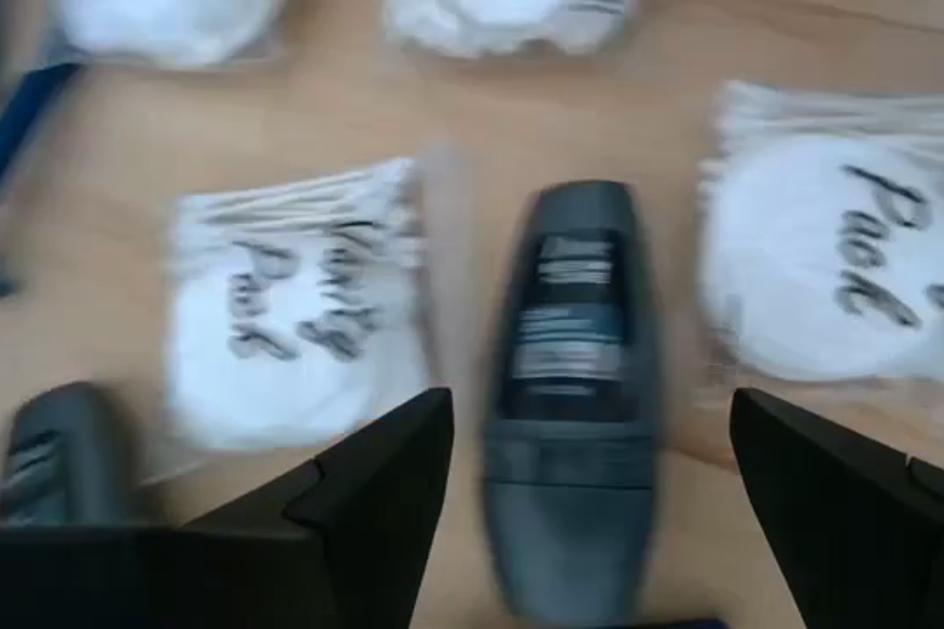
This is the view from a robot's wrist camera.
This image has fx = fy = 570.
Before grasping the white packet @ (161, 34), what lateral and vertical alignment move is needed, in cm? A rough figure will do. Answer: left 14 cm, up 8 cm
What forward distance along the approach axis separates the fingertips from the white packet @ (161, 34), in cm? A rough figure will do. Answer: 11 cm
